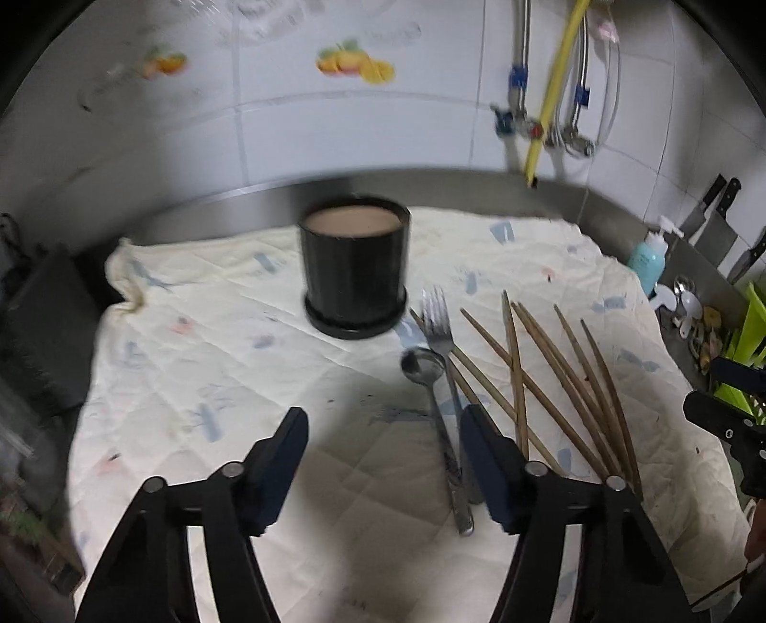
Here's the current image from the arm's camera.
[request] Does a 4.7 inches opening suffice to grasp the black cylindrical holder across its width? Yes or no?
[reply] yes
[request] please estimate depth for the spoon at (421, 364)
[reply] 10.8 inches
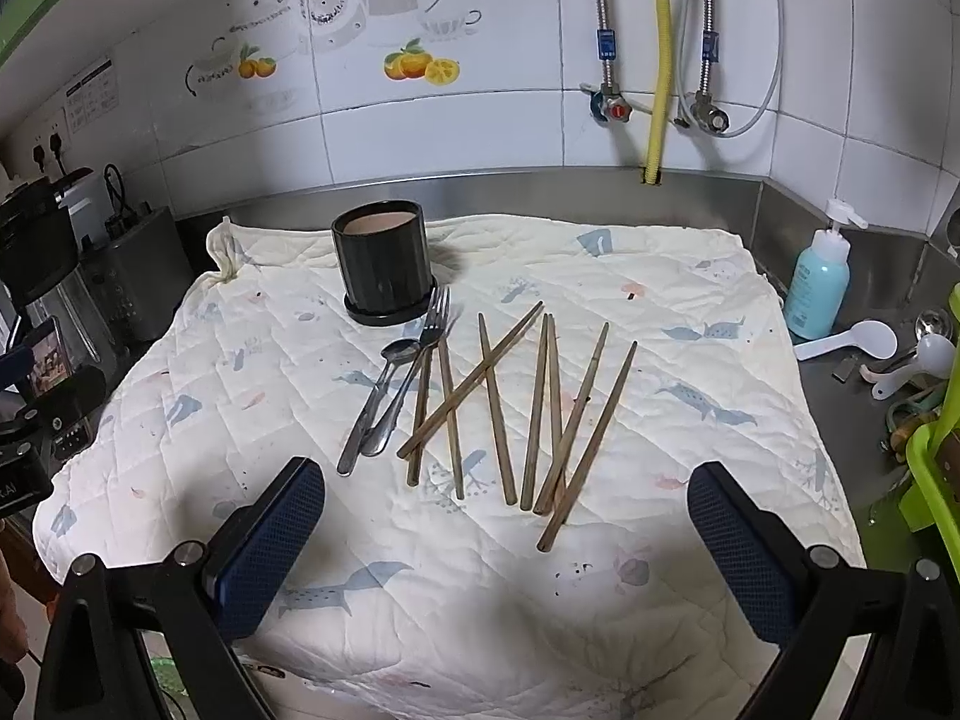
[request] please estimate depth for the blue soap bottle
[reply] 15.1 inches
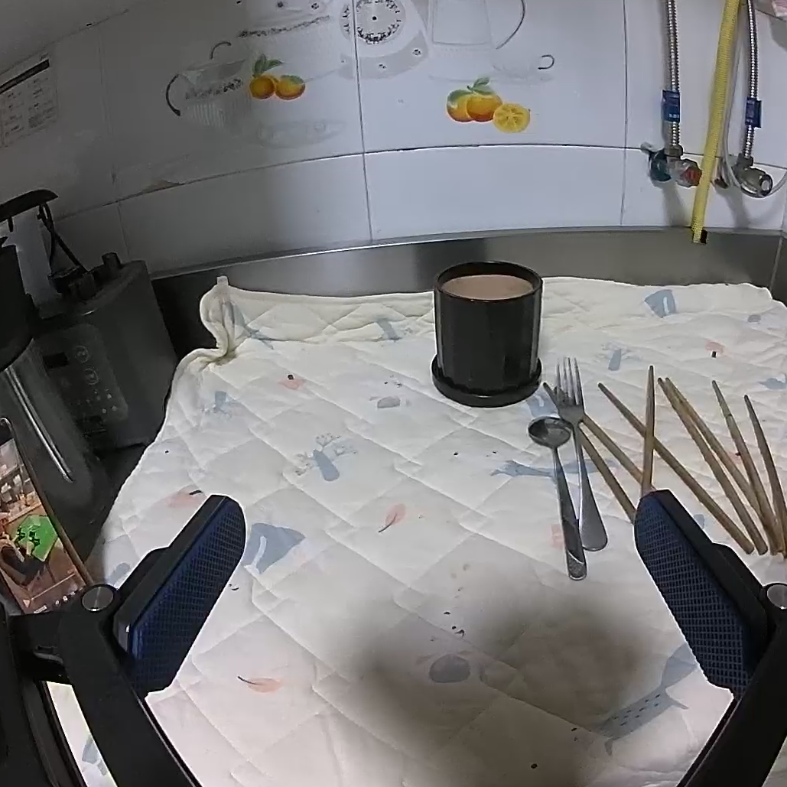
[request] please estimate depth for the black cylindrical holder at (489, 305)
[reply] 15.9 inches
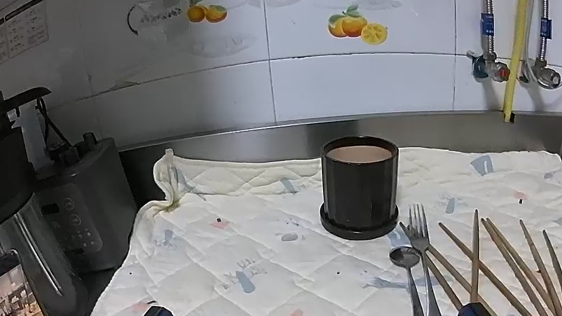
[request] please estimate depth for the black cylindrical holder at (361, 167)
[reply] 16.0 inches
